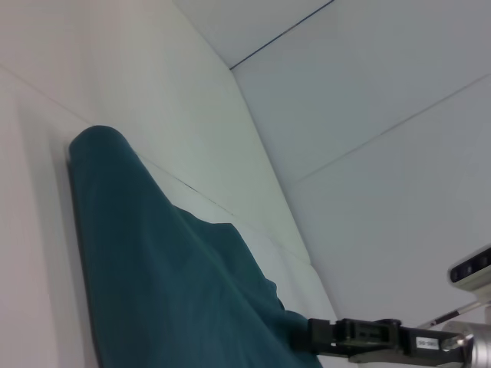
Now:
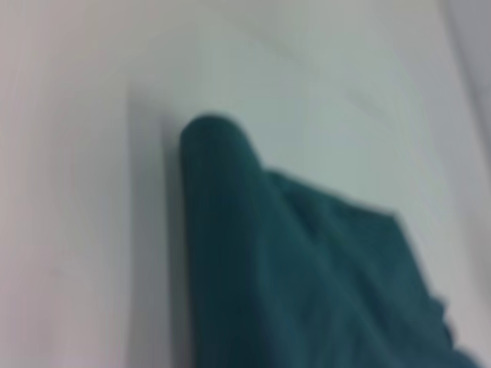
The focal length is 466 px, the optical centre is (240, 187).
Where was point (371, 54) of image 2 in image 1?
[197, 144]
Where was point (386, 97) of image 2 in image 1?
[212, 182]
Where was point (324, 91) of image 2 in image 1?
[156, 172]
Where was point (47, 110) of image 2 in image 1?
out of view
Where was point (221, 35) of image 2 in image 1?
[50, 113]
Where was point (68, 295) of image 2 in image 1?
out of view
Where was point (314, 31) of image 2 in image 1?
[144, 120]
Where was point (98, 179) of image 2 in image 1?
out of view
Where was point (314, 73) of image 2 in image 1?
[146, 156]
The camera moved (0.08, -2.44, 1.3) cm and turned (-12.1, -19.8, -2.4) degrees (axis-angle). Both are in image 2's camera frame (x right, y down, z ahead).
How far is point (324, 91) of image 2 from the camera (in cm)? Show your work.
Match in image 1: (156, 172)
Lens distortion: small
Corrected for the turn = (156, 172) rotated by (12.1, 19.8, 2.4) degrees = (322, 70)
Parallax in y = 70 − 91 = -21 px
Pixels from centre = 70 − 187 = -117 px
Depth = (focal length × move down − pixels from centre × move ahead) ÷ parallax = (466 × (-2.44) − (-117) × 1.3) ÷ (-21) = (-1137.04 − (-152.1)) ÷ (-21) = -984.94 ÷ (-21) = 46.9 cm
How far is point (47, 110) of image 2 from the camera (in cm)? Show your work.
Match in image 1: out of view, so can't triangulate
Estimated depth ≈ 23.7 cm
